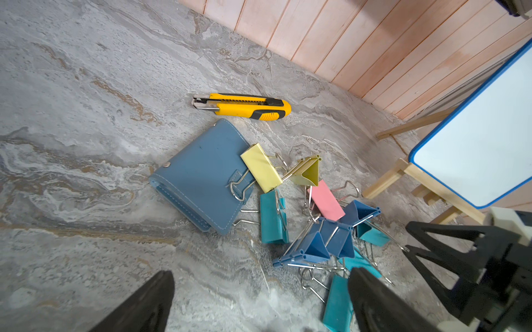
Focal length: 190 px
To pick up the blue wallet at (192, 180), how wide is it across?
[A] 22 centimetres
[B] 10 centimetres
B
Distance of the blue wallet at (192, 180) from the lens?
[A] 24 centimetres
[B] 17 centimetres
B
